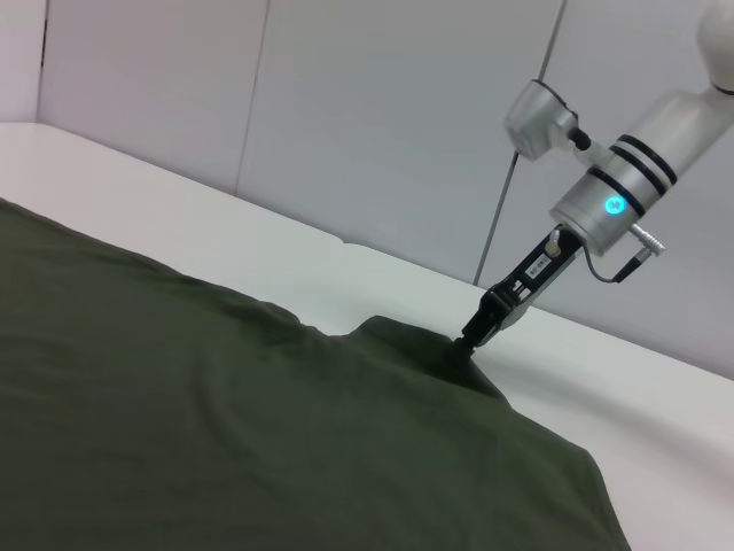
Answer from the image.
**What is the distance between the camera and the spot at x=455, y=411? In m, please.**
0.548 metres

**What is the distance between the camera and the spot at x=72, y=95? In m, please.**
1.080 metres

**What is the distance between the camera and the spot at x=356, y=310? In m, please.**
0.714 metres

